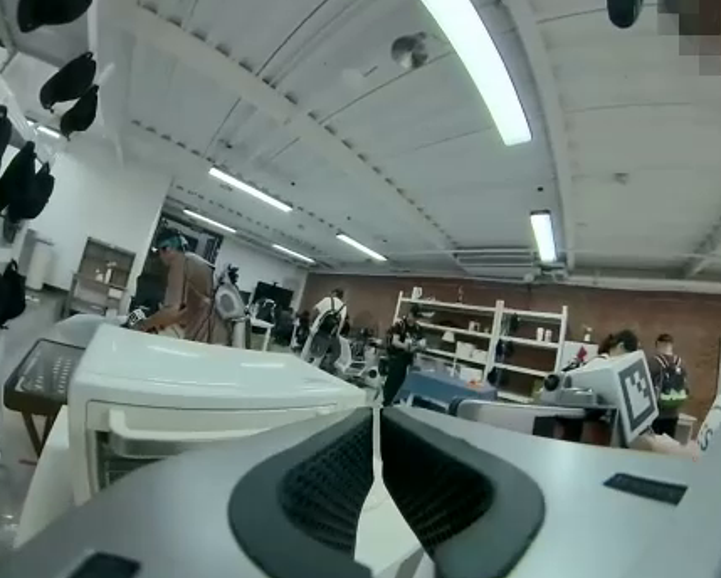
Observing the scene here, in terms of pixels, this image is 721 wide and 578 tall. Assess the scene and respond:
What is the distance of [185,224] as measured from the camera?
4713 millimetres

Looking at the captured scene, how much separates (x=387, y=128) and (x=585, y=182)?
6.575 ft

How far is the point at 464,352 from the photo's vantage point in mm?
3856

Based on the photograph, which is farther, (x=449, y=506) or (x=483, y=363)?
(x=483, y=363)

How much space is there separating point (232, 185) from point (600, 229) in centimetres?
496.1

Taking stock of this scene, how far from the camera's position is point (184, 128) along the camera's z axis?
2.54 metres

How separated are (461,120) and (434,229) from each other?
217.9cm

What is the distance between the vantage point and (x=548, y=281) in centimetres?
347.2

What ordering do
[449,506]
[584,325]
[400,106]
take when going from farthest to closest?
[584,325] → [400,106] → [449,506]

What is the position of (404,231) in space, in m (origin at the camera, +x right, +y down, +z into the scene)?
(0.746, -0.999, 4.240)

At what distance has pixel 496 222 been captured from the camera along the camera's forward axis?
10.433 ft

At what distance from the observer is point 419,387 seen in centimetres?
257.1

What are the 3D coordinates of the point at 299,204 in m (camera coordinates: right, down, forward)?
(-1.064, -1.480, 4.251)

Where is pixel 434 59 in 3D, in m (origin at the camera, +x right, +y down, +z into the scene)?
(0.476, -1.530, 1.293)

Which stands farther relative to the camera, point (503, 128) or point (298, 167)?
point (298, 167)

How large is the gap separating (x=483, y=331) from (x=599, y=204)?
98.77 inches

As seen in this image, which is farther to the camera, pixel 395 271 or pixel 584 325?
pixel 395 271

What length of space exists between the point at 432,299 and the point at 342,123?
11.078 feet

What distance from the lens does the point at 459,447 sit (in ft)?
0.23

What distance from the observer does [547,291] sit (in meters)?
3.48

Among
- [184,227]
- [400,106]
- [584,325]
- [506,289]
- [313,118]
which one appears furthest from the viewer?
[184,227]

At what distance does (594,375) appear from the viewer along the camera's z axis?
16.4cm

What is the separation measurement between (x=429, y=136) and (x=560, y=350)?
332.4cm
